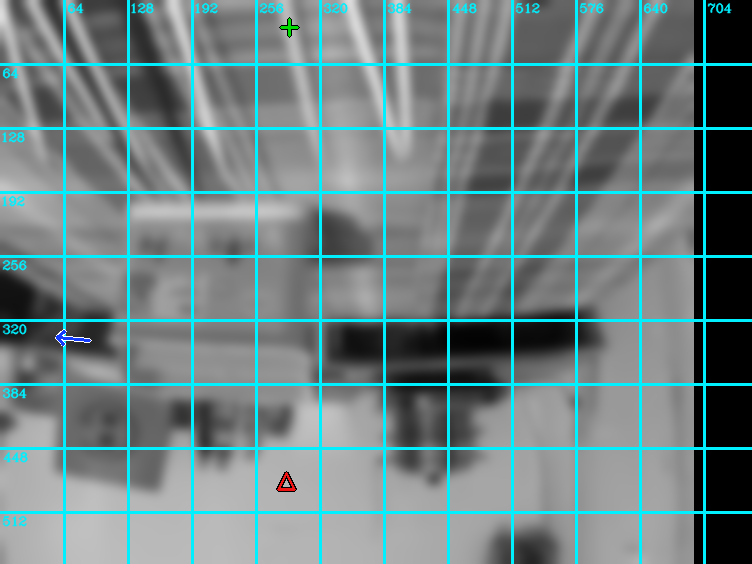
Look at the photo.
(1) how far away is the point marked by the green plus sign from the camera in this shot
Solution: about 217 millimetres
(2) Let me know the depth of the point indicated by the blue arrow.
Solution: about 1501 millimetres
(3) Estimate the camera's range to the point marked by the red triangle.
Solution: about 1691 millimetres
